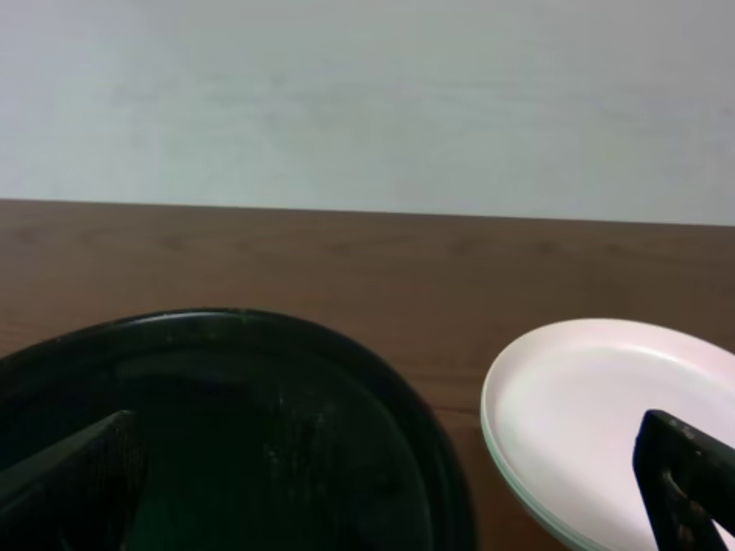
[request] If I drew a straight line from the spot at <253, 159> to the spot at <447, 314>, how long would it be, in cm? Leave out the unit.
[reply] 33.8
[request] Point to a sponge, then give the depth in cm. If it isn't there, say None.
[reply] None
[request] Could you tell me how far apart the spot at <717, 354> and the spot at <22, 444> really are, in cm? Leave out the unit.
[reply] 45.6
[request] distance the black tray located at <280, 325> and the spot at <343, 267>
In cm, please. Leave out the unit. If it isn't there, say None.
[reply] 13.6
